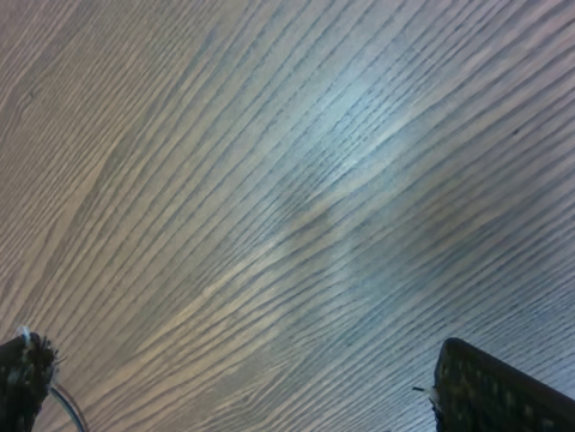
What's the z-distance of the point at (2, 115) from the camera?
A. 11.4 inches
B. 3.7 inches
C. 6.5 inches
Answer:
A
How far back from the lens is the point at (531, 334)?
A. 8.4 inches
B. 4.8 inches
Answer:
A
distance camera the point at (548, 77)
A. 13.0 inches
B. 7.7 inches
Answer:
B
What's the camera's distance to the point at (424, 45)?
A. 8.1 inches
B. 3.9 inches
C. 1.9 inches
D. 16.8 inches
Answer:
A
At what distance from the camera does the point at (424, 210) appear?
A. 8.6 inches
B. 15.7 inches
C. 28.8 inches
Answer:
A
